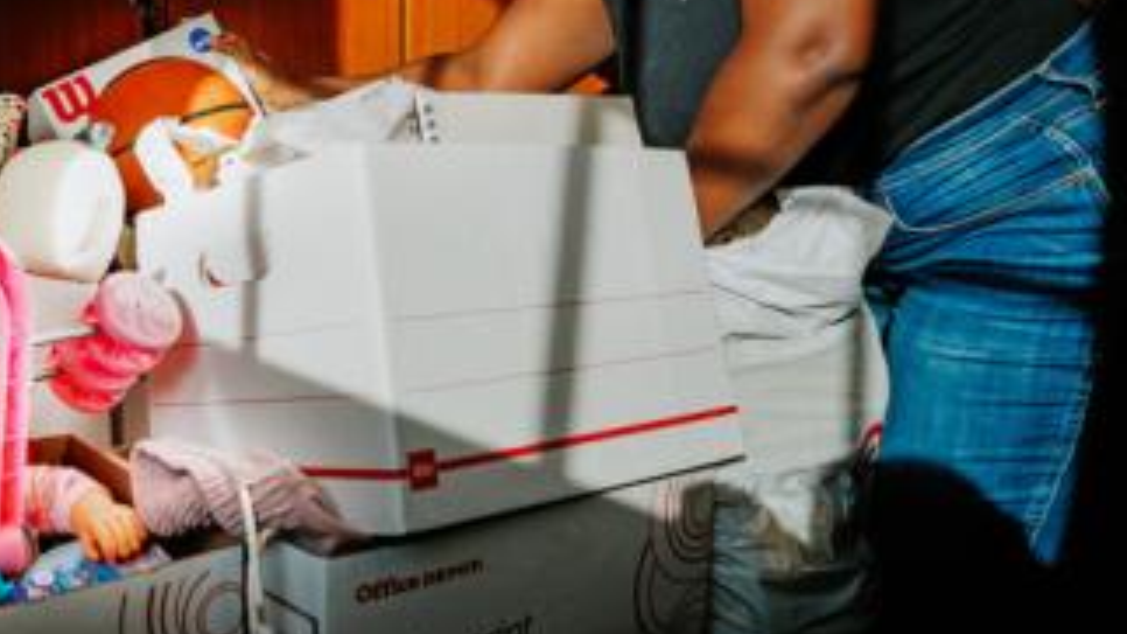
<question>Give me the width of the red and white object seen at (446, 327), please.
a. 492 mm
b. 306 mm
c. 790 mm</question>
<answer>b</answer>
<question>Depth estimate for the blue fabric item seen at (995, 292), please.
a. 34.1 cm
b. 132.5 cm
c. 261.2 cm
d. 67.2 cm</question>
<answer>b</answer>
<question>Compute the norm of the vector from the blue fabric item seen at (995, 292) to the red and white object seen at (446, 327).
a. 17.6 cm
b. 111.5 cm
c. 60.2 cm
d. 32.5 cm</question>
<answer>c</answer>
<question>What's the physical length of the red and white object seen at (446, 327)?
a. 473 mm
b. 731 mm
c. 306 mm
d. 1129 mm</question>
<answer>a</answer>
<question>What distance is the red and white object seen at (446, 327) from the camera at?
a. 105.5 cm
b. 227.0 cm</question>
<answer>a</answer>
